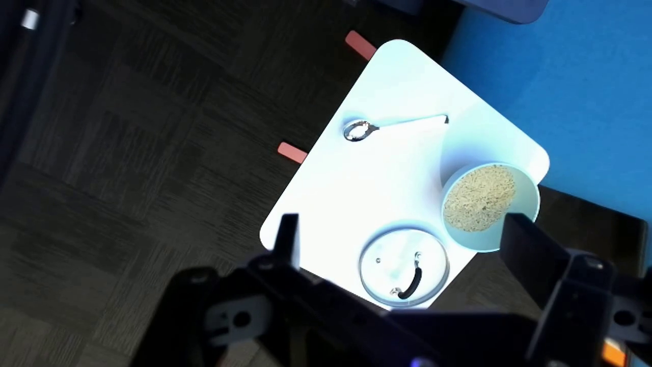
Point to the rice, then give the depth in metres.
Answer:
[476, 199], 0.631 metres

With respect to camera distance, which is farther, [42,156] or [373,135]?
[42,156]

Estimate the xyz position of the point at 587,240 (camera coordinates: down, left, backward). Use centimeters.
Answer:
(21.7, -100.0, -144.8)

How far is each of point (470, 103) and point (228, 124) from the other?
2.732ft

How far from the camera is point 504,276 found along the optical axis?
151.2 cm

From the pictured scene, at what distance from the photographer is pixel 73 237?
131.1cm

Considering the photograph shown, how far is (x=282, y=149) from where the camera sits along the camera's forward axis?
124.9cm

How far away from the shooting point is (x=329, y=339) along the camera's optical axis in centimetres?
8.3

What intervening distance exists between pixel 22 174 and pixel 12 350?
29.19 inches

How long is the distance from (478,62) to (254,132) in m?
0.721

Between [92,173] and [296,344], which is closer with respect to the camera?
[296,344]

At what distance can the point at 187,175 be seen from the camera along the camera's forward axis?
1.264 metres

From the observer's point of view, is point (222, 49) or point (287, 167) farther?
point (287, 167)

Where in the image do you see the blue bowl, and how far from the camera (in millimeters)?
(524, 196), 604 millimeters

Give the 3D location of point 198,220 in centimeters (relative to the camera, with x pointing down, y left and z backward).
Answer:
(12.6, 46.1, -131.9)

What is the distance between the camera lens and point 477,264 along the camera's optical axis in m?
1.488

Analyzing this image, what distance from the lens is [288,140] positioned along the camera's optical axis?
49.04 inches

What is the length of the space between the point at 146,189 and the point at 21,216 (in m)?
0.440

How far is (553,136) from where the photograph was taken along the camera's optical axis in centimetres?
79.1
